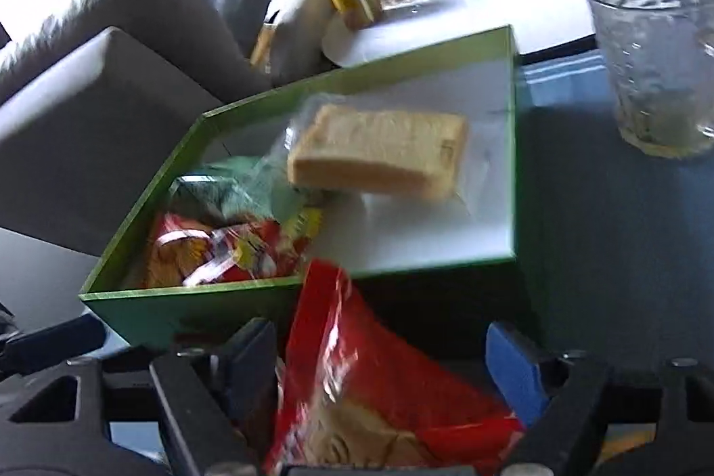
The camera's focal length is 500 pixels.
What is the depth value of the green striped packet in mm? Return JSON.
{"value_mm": 326}
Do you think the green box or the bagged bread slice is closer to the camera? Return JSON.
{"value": "green box"}
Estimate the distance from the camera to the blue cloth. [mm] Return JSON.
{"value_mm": 206}
